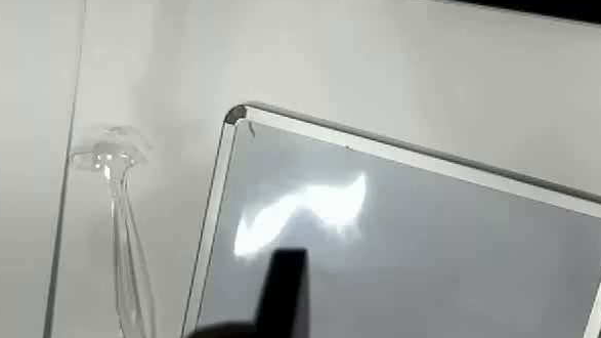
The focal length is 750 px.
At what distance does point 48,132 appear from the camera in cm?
70.6

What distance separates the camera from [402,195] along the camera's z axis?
2.081 ft

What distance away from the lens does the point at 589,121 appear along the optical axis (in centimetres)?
58.4

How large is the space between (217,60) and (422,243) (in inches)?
9.45

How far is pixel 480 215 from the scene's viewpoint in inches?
24.24

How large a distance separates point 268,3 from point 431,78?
0.15 metres

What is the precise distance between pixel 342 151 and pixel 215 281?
172 mm

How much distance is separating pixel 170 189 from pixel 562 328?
0.37 metres

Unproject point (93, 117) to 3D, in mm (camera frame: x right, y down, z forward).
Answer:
(-191, -48, 721)

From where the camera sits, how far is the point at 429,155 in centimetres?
62.4

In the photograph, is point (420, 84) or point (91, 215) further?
point (91, 215)

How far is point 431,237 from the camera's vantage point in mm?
630

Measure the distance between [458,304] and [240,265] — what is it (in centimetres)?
20.0

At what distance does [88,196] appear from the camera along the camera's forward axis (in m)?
0.71

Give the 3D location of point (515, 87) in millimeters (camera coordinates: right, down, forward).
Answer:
(174, -66, 598)

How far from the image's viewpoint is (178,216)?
0.71m

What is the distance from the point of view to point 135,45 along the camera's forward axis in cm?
69.5

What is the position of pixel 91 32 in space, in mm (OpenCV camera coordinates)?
(-188, -124, 707)

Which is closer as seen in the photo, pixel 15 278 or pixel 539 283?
pixel 539 283

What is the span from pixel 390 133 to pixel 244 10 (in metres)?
0.17
